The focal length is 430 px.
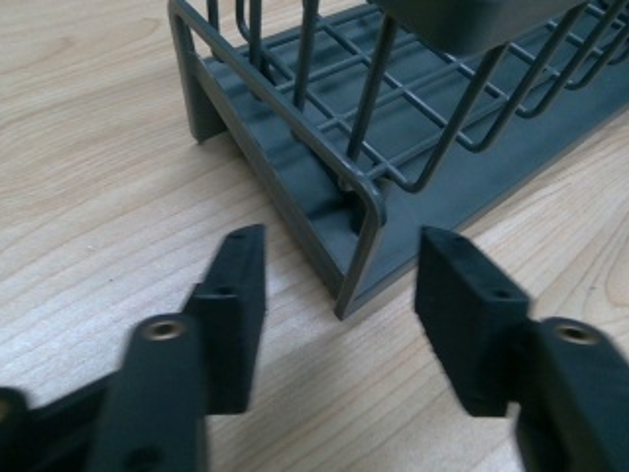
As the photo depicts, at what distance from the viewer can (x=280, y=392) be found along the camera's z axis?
128 millimetres

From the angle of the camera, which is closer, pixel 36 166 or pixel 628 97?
pixel 36 166

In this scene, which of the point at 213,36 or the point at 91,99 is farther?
the point at 91,99

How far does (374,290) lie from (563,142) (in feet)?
0.362

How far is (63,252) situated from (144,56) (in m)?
0.106

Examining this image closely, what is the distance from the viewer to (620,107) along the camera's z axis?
20.0 centimetres

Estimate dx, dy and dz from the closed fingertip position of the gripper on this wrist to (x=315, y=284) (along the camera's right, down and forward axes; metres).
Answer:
(-0.006, 0.009, 0.035)

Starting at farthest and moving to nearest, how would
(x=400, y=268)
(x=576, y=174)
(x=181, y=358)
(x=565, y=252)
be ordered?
(x=576, y=174), (x=565, y=252), (x=400, y=268), (x=181, y=358)

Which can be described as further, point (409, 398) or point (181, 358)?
point (409, 398)

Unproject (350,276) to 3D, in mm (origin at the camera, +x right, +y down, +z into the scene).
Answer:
(10, 12, 123)

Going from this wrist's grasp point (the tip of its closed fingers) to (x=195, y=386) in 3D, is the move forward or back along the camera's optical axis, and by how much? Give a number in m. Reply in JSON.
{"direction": "back", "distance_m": 0.058}

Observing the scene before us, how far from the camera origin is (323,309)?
14.4cm

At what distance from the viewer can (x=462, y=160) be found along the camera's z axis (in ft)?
0.517

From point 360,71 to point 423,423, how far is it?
115mm

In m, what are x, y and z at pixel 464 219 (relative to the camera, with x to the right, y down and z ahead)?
(0.053, -0.006, 0.151)

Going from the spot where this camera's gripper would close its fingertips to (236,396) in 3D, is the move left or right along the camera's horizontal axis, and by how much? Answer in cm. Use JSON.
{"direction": "left", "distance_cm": 2.0}

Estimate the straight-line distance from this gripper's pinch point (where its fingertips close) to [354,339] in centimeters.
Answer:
3.7

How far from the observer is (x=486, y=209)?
161 mm

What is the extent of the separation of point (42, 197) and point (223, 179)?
0.215 ft

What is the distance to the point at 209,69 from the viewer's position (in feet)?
0.439

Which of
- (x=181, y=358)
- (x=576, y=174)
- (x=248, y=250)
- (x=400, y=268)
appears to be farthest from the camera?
(x=576, y=174)

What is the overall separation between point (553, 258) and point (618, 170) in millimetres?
68

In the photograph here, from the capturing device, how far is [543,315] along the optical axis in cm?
15.2

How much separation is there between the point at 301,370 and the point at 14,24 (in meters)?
0.207

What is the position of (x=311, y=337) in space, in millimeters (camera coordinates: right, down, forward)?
(-1, 33, 139)

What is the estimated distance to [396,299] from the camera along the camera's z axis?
0.484 feet

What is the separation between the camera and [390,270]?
0.451ft
